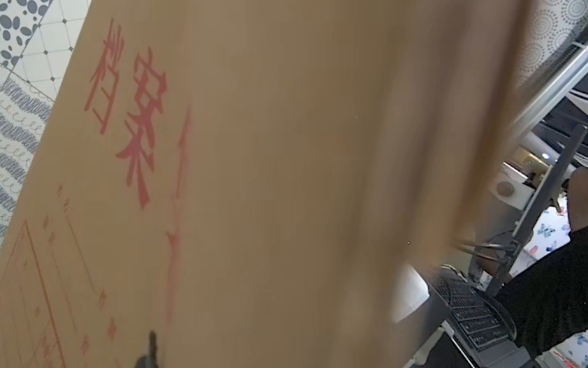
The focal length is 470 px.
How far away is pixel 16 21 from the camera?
60.7 cm

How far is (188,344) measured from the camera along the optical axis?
0.262 ft

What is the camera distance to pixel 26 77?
0.645 meters

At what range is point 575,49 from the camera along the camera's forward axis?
2.661ft

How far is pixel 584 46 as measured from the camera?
2.642 feet

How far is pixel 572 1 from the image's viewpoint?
2.613 ft
